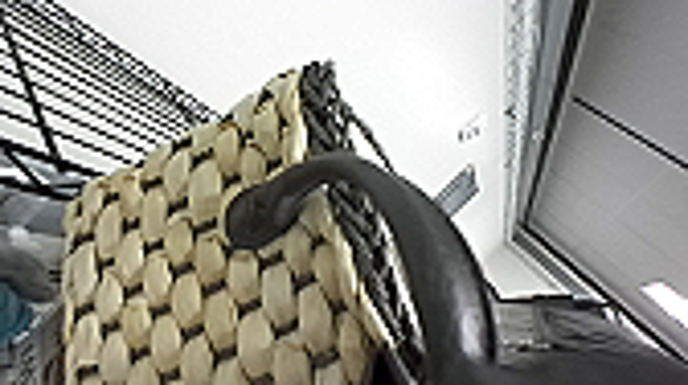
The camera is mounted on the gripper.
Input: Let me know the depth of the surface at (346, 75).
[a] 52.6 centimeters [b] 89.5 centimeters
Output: [b]
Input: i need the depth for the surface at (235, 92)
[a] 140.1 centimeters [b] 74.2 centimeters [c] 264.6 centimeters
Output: [b]
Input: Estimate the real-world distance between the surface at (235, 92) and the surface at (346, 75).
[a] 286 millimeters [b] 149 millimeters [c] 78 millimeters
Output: [a]
